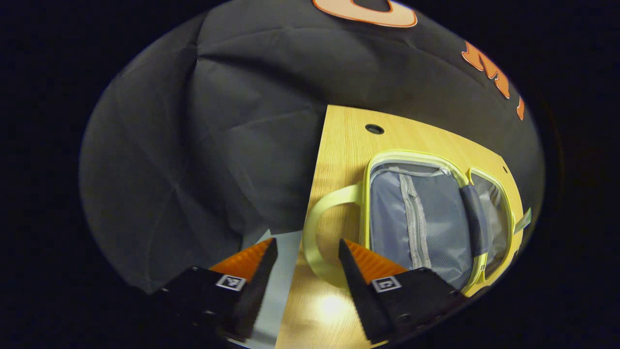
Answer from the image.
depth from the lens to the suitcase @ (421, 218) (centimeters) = 17.9
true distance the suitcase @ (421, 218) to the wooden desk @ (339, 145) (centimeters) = 26.4
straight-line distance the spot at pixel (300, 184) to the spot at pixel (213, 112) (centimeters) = 45.8
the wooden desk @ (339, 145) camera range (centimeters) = 36.8
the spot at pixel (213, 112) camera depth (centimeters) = 36.3
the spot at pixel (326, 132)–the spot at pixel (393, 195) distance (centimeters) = 26.5
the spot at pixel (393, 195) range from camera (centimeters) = 21.1
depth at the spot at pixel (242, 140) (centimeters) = 46.8
